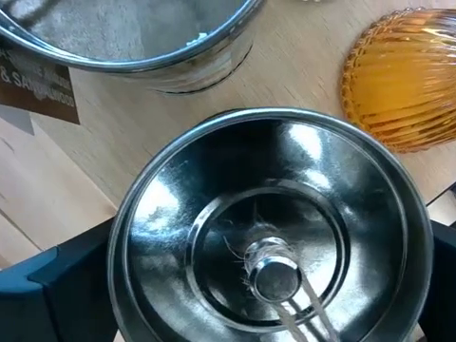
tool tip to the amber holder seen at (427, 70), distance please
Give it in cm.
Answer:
8 cm
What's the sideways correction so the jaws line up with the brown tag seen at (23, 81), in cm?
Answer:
Left: 7 cm
